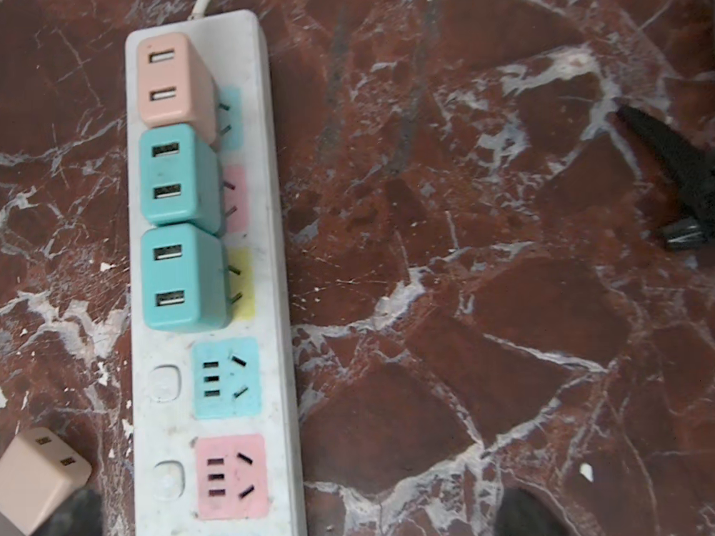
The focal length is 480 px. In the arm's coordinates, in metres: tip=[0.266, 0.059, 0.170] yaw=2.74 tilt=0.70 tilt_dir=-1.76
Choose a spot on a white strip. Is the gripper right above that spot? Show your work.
White strip: pixel (271, 368)
Where the gripper would land: (344, 408)
Offset right in the image ≈ -0.032 m
Offset up in the image ≈ 0.019 m
Image right, in the arm's axes = (cos(yaw), sin(yaw)) = (cos(2.74), sin(2.74)) = (-0.920, 0.391)
Image up, in the arm's axes = (-sin(yaw), cos(yaw)) = (-0.391, -0.920)
Move = offset right * image right + offset up * image up = -0.032 * (-0.920, 0.391) + 0.019 * (-0.391, -0.920) = (0.022, -0.030) m
Target = tip + move = (0.266, 0.059) + (0.022, -0.030) = (0.288, 0.029) m
Length of the move = sqrt(0.022^2 + (-0.030)^2) = 0.037 m
Lined up (within 0.02 m)? 0.037 >= 0.02, so no
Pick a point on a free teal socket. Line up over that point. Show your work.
Free teal socket: pixel (223, 379)
Where the gripper would land: (344, 408)
Offset right in the image ≈ -0.056 m
Offset up in the image ≈ 0.014 m
Image right, in the arm's axes = (cos(yaw), sin(yaw)) = (cos(2.74), sin(2.74)) = (-0.920, 0.391)
Image up, in the arm's axes = (-sin(yaw), cos(yaw)) = (-0.391, -0.920)
Move = offset right * image right + offset up * image up = -0.056 * (-0.920, 0.391) + 0.014 * (-0.391, -0.920) = (0.046, -0.035) m
Target = tip + move = (0.266, 0.059) + (0.046, -0.035) = (0.312, 0.024) m
Length of the move = sqrt(0.046^2 + (-0.035)^2) = 0.058 m
Already lined up (within 0.02 m)? 0.058 >= 0.02, so no
